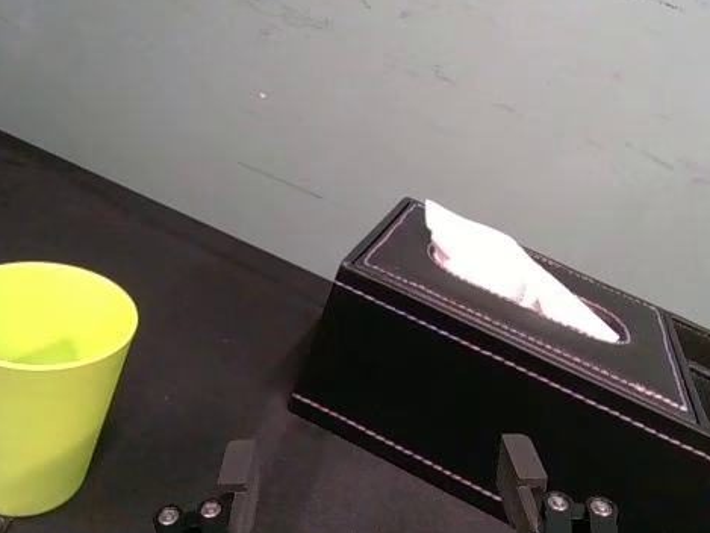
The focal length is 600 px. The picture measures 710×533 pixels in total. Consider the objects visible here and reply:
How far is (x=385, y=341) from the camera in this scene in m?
0.287

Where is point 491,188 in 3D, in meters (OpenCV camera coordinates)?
(0.146, -0.084, 0.646)

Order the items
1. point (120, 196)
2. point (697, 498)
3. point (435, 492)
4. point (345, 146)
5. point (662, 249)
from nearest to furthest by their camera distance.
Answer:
point (697, 498)
point (435, 492)
point (120, 196)
point (662, 249)
point (345, 146)

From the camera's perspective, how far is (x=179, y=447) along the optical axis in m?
0.278

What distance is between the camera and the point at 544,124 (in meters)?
0.608

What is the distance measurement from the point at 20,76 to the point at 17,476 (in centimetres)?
74.5

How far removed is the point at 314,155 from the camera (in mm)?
697

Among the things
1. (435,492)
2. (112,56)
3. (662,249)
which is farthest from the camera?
(112,56)

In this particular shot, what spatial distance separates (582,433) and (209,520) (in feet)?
0.608

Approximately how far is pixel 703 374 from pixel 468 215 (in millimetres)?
370

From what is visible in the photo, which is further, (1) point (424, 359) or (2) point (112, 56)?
(2) point (112, 56)

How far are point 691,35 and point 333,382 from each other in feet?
1.567

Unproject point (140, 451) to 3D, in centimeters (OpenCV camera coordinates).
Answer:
(-9.8, 8.5, 26.8)

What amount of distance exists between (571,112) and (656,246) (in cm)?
16.3

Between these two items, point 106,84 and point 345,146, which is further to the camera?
point 106,84

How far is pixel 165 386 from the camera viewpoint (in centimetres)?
30.8

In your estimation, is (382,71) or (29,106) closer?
(382,71)

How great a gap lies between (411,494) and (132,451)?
136 millimetres

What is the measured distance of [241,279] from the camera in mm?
416

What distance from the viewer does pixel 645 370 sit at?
0.934 ft

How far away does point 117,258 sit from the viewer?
39.1 cm

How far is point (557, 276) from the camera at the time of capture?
351 millimetres

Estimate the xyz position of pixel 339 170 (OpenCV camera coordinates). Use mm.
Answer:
(-18, -111, 693)
